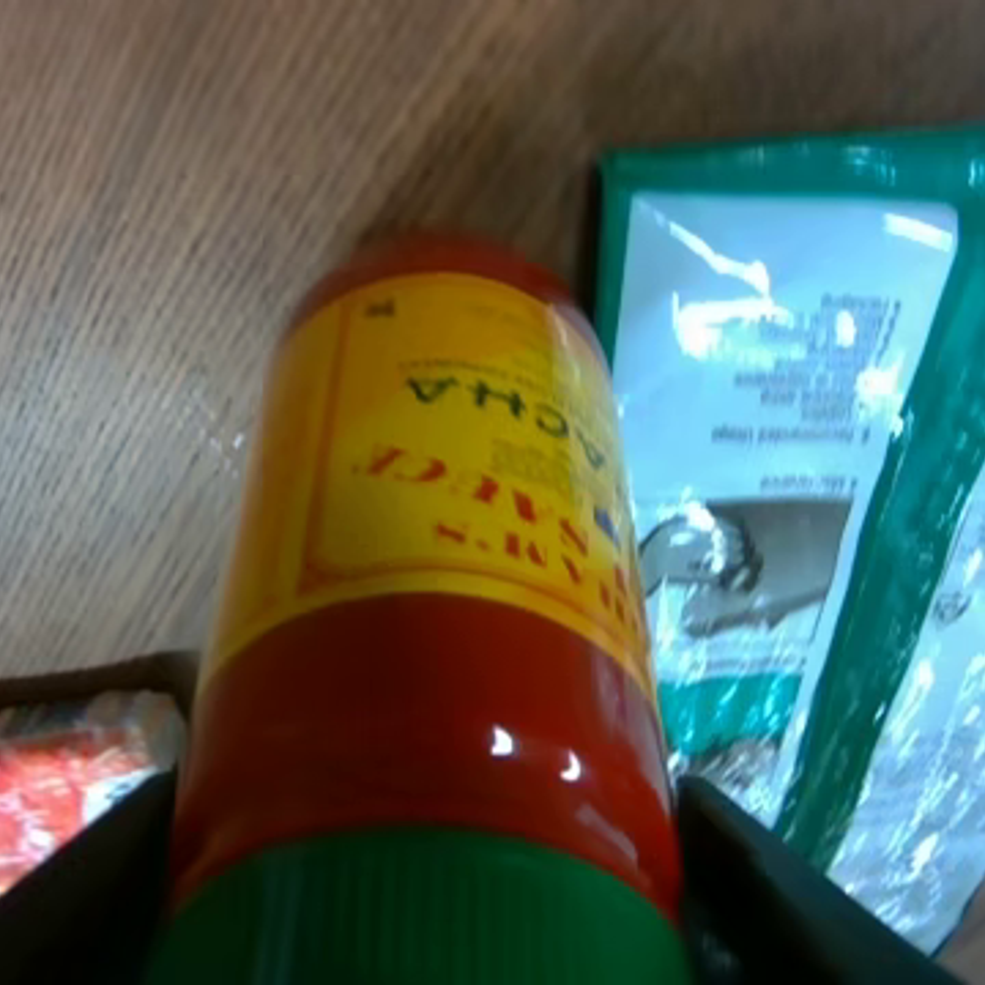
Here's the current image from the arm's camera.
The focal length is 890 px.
What move in the gripper's own frame would carry the fingertips to the printed label at [433, 474], in millimetres? A rough figure will do. -> Should be 1 millimeter to the right, 32 millimeters up and 18 millimeters forward.
